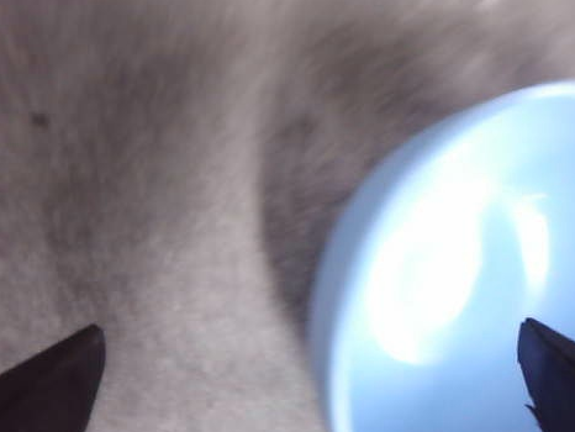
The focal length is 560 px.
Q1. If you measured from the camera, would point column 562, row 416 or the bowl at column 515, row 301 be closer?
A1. point column 562, row 416

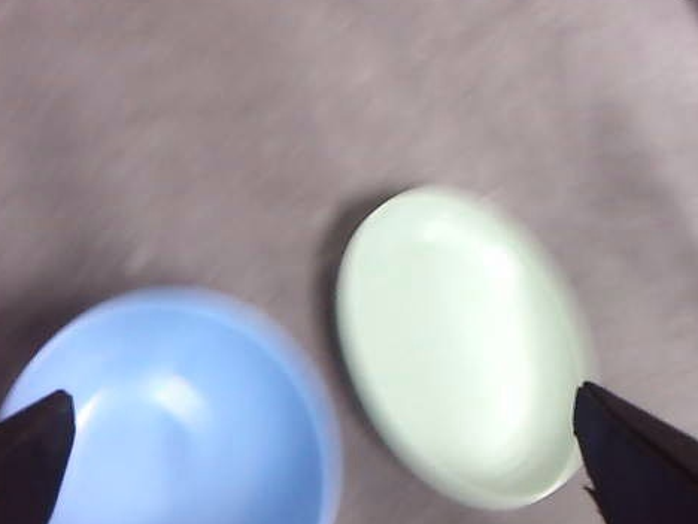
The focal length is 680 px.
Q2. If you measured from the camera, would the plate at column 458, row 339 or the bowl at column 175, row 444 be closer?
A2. the bowl

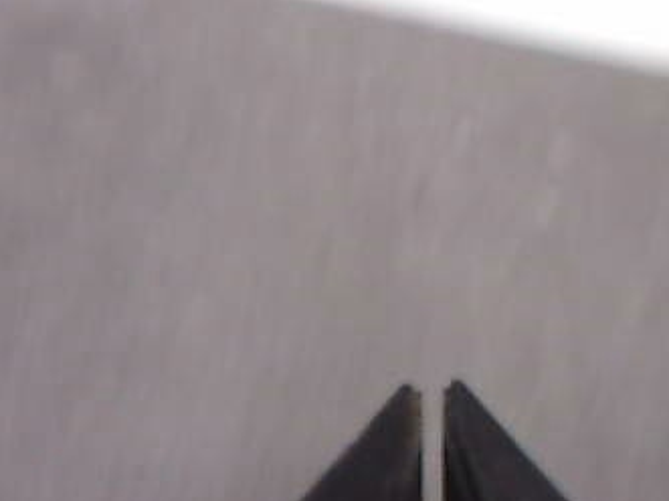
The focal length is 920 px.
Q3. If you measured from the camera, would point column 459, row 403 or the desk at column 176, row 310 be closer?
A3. point column 459, row 403

